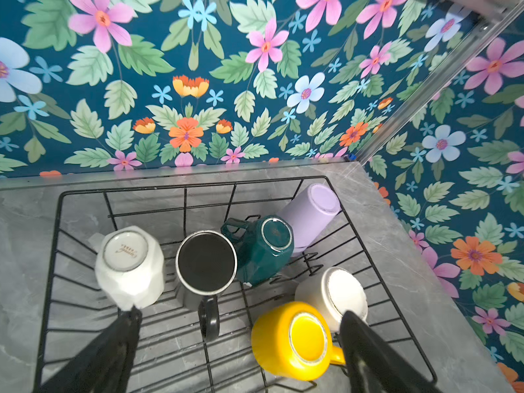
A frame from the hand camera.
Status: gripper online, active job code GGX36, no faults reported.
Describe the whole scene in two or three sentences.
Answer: A black wire rack sits on a grey marbled surface and holds a handful of cups and mugs in different colours, most of them turned over or tipped. Behind it and to the right is a dark teal covering printed with bright flowers and green leaves. Dark, blurry gripper fingers show at the bottom edge.
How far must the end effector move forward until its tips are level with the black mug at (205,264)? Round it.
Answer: The black mug at (205,264) is 0.15 m ahead.
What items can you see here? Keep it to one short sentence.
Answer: I can see several mugs and cups in a black wire rack on a grey surface, with floral-patterned walls behind.
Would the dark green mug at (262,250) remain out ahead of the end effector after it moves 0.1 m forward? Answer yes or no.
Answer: Yes.
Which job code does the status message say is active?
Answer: The active job code is GGX36.
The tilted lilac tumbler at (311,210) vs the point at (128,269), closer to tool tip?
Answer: I'd say the point at (128,269).
